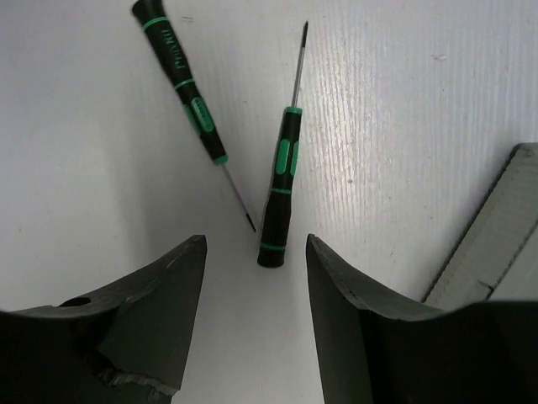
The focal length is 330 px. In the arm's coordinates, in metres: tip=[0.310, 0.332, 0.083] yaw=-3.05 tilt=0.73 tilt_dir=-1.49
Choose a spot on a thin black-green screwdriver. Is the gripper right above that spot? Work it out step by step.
Thin black-green screwdriver: at (277, 216)
Going straight down, the gripper lands at: (259, 216)
Gap right in the image ≈ 0.011 m
Gap up in the image ≈ 0.002 m
Image right, in the arm's axes = (cos(yaw), sin(yaw)) = (cos(-3.05), sin(-3.05)) = (-0.996, -0.091)
Image up, in the arm's axes = (-sin(yaw), cos(yaw)) = (0.091, -0.996)
Move = gap right × image right + gap up × image up = 0.011 × (-0.996, -0.091) + 0.002 × (0.091, -0.996) = (-0.011, -0.003) m
Goal = tip + move = (0.310, 0.332) + (-0.011, -0.003) = (0.299, 0.329) m
Distance to move = √((-0.011)² + (-0.003)²) = 0.011 m
Lined up (within 0.02 m)? 0.011 < 0.02, so yes
